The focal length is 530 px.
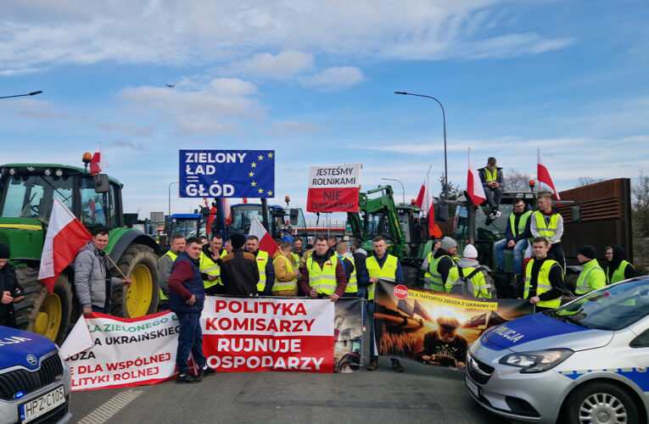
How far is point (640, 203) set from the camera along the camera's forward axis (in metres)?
36.7

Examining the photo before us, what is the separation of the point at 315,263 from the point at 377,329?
50.1 inches

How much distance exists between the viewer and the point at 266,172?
1120 centimetres

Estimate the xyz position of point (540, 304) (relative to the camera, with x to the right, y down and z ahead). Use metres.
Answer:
(2.83, 1.20, 6.87)

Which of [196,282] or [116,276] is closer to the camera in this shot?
[196,282]

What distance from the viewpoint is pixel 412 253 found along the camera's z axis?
1543cm

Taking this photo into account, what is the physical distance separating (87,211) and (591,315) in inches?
284

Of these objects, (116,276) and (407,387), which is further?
(116,276)

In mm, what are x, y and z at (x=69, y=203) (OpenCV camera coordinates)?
(-3855, -135, 7969)

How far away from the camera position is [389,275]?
7.50 metres

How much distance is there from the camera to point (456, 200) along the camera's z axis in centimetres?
1197

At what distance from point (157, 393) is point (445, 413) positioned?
325cm

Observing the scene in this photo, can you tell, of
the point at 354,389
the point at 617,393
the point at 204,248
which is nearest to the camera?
the point at 617,393

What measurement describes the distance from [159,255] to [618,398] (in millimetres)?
9809

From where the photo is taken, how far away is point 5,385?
12.5ft

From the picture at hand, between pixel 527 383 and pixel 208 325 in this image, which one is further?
pixel 208 325

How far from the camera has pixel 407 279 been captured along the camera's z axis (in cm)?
1230

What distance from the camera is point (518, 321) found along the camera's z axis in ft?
19.2

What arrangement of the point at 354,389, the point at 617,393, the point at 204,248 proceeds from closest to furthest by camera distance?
the point at 617,393
the point at 354,389
the point at 204,248

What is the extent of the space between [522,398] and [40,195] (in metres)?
7.03

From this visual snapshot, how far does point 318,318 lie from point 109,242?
148 inches

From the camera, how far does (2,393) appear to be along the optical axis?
12.4 ft

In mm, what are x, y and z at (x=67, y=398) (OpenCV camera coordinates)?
(-2220, 1615, 4543)
